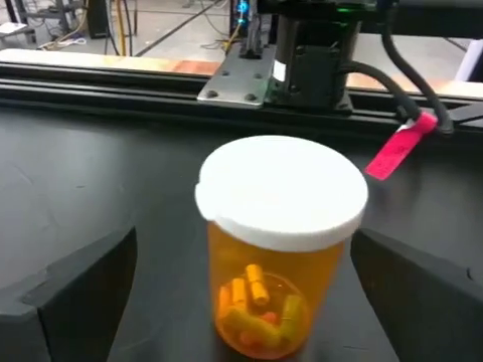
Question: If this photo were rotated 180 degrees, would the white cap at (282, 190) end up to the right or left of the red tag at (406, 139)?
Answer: Right

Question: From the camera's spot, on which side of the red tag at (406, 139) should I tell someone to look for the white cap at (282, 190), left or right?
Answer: Left

